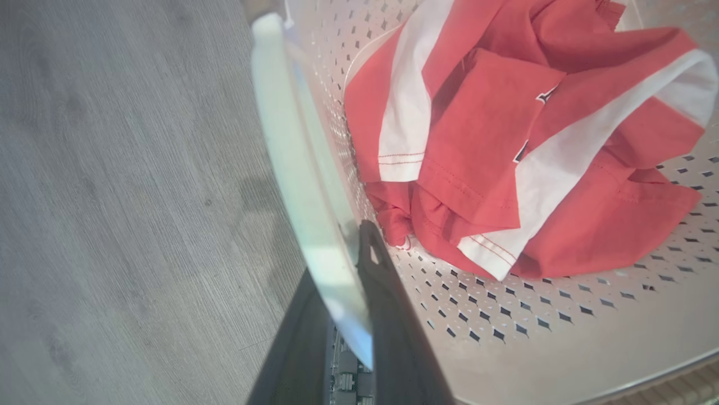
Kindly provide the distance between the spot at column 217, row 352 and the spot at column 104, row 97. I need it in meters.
roughly 0.411 meters
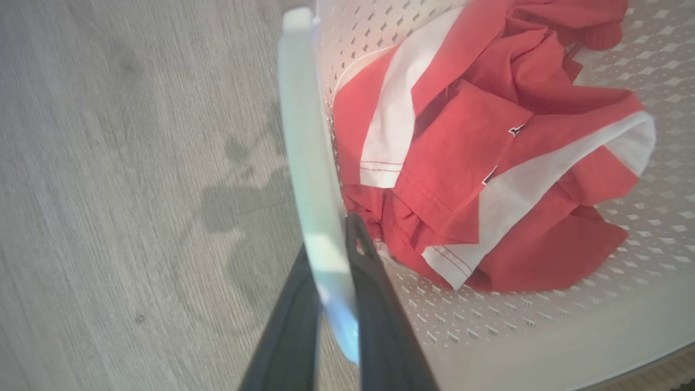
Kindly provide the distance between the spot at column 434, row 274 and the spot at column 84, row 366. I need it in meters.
roughly 0.380 meters
